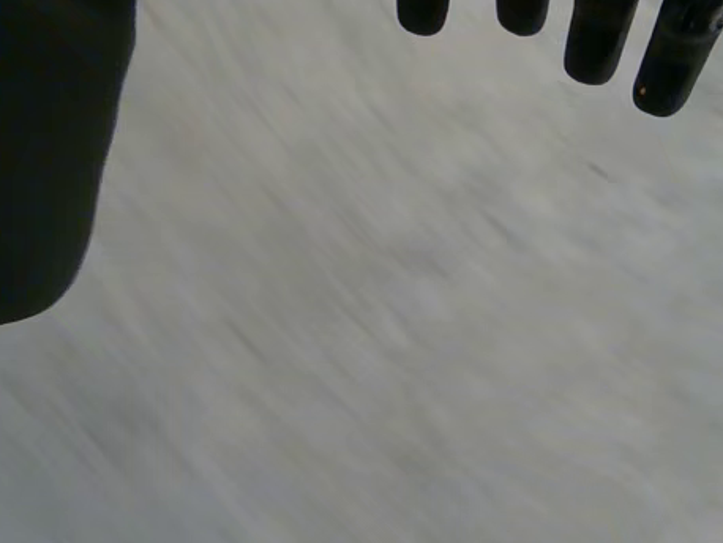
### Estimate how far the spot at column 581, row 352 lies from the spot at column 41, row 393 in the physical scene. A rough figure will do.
approx. 52 cm

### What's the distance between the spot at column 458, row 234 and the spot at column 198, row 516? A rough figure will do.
approx. 35 cm

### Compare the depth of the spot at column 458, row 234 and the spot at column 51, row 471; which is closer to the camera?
the spot at column 51, row 471

